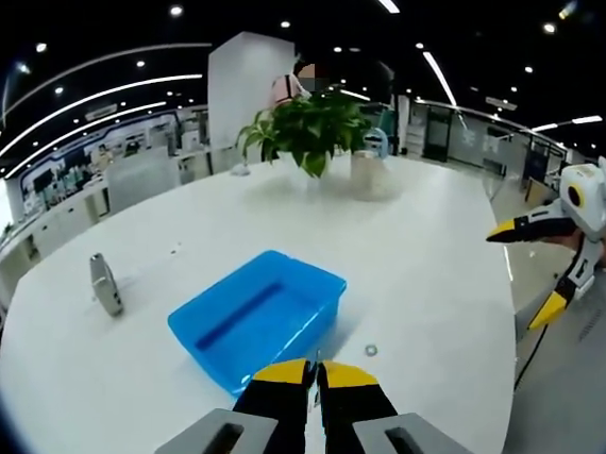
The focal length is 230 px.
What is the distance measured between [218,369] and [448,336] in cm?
27.4

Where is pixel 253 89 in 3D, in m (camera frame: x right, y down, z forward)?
(-0.729, -1.997, 2.761)

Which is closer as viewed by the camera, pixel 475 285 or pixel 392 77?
pixel 475 285

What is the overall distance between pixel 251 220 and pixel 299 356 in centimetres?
37.2

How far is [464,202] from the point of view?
0.669 meters

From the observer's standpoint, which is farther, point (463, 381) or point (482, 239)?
point (482, 239)

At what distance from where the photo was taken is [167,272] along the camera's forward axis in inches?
13.75

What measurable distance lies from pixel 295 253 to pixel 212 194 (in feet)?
1.651

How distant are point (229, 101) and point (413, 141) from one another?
14.681 feet

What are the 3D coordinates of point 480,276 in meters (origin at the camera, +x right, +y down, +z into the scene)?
(0.319, 0.081, 0.306)

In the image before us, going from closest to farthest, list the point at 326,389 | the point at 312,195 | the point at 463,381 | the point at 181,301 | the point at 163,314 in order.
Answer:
the point at 326,389, the point at 463,381, the point at 163,314, the point at 181,301, the point at 312,195

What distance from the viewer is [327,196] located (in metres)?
0.670

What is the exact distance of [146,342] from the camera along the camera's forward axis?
21.2 centimetres

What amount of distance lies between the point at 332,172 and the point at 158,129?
4781 mm

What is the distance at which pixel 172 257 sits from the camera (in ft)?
1.282

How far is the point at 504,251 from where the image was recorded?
374mm

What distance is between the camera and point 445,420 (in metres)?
0.119

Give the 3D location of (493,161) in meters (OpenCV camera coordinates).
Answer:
(4.844, -1.901, 4.073)

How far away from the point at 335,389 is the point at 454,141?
6.365 meters

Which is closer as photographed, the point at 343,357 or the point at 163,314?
the point at 343,357

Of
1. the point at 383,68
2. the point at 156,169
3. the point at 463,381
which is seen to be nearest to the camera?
the point at 463,381

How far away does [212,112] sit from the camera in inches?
122.20

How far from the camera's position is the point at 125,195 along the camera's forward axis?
1089 millimetres
